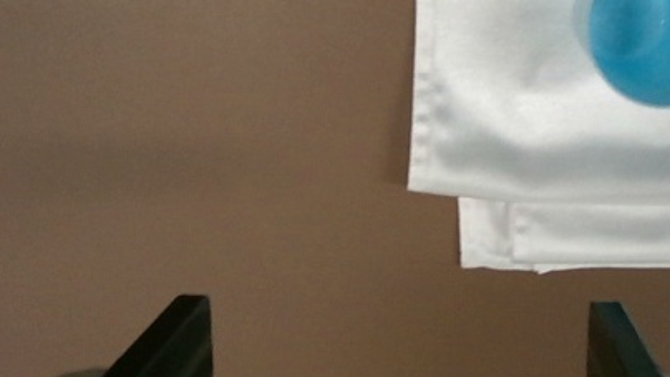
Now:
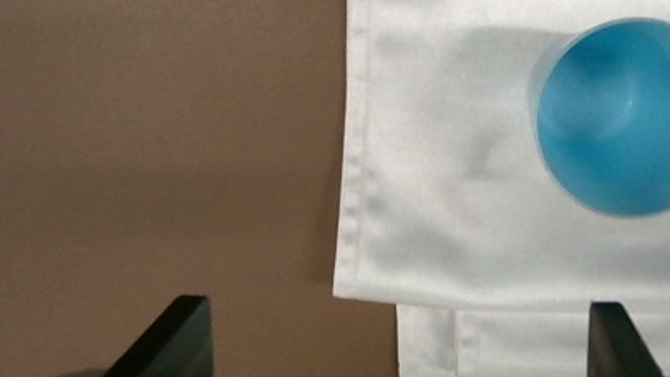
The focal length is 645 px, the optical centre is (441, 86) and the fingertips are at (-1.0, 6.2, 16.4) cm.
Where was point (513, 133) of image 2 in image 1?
[560, 51]
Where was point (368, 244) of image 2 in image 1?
[438, 147]
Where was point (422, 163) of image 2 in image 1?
[482, 78]
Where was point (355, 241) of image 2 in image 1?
[427, 144]
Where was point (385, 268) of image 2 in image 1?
[452, 166]
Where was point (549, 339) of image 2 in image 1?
[592, 228]
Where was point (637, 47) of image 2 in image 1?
out of view
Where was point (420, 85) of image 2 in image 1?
[481, 10]
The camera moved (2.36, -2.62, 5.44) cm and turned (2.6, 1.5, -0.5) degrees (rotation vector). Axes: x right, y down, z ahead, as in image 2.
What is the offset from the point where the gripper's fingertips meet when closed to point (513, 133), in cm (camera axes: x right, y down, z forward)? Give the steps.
Same point in image 1: (560, 51)
Lens distortion: small
With the camera's turn undone = (560, 51) rotated by (-2.6, -1.5, 0.5) degrees = (543, 81)
Disparity in y = 81 - 133 = -52 px
Pixels from centre = 81 - 86 = -5 px
Depth = (focal length × move down - pixels from centre × move ahead) / disparity = (645 × (-2.62) - (-5) × 5.44) / (-52) = (-1689.9 - (-27.2)) / (-52) = -1662.7 / (-52) = 32.0 cm
Right of the camera = (x - centre x) × depth / focal length = (513 - 441) × 32.0 / 645 = 3.6 cm
Down from the camera = (y - centre y) × depth / focal length = (133 - 86) × 32.0 / 645 = 2.3 cm
Offset = (right, down, depth) - fingertips = (3.6, 2.3, 32.0) - (-1.0, 6.2, 16.4) = (4.6, -3.9, 15.6) cm
Is that point where the fingertips would close? no
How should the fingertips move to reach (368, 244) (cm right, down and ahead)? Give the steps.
Same point in image 1: (438, 147)
Lens distortion: small
With the camera's turn undone = (438, 147) rotated by (-2.6, -1.5, 0.5) degrees = (420, 177)
Disparity in y = 177 - 244 = -67 px
Pixels from centre = 177 - 86 = 91 px
Depth = (focal length × move down - pixels from centre × move ahead) / disparity = (645 × (-2.62) - 91 × 5.44) / (-67) = (-1689.9 - 495.04) / (-67) = -2184.94 / (-67) = 32.6 cm
Right of the camera = (x - centre x) × depth / focal length = (368 - 441) × 32.6 / 645 = -3.7 cm
Down from the camera = (y - centre y) × depth / focal length = (244 - 86) × 32.6 / 645 = 8.0 cm
Offset = (right, down, depth) - fingertips = (-3.7, 8.0, 32.6) - (-1.0, 6.2, 16.4) = (-2.7, 1.8, 16.2) cm
Is that point where the fingertips would close? no
